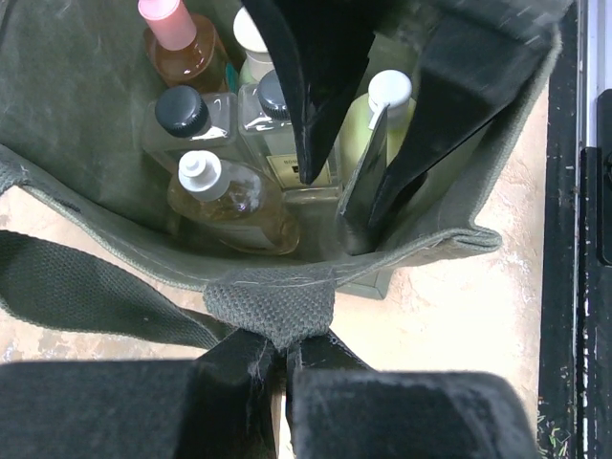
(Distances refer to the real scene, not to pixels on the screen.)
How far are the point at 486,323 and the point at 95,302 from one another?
0.355 metres

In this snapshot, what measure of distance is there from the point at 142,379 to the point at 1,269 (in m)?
0.138

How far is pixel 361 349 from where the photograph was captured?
0.382 m

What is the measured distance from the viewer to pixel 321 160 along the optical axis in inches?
7.59

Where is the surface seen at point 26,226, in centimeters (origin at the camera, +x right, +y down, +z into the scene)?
(-35.1, -0.8, 45.4)

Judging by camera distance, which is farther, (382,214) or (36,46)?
(36,46)

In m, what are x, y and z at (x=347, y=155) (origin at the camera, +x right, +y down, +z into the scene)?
(0.032, -0.067, 0.325)

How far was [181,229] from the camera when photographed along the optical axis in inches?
15.04

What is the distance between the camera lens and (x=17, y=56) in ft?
0.647

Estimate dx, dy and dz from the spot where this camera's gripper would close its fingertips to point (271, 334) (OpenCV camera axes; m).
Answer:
(-0.002, 0.001, -0.054)

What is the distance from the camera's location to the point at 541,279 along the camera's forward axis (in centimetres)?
38.2

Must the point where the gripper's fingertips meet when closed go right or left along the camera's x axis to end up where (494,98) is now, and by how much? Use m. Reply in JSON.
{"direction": "right", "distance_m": 0.050}

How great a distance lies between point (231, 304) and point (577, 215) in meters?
0.435

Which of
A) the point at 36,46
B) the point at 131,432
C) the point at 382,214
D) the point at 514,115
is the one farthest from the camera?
the point at 36,46

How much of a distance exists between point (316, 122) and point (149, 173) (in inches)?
8.84

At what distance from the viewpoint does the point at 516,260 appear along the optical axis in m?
0.389

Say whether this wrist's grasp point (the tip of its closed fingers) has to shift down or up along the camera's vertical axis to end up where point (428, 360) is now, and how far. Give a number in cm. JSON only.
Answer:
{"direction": "down", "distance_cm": 10.3}

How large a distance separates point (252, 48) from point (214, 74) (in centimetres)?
5.0

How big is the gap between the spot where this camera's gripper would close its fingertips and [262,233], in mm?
167

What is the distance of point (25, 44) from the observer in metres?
0.200

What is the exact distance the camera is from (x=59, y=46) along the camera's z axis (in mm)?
222

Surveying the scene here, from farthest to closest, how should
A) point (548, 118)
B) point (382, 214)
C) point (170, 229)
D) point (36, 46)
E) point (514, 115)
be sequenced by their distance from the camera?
point (548, 118) > point (170, 229) > point (36, 46) > point (382, 214) > point (514, 115)

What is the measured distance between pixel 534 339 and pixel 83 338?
480 mm

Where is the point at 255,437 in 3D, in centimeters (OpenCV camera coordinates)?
(-0.9, 3.2, 5.8)

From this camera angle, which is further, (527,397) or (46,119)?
(527,397)

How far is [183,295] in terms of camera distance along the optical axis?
41.5 centimetres
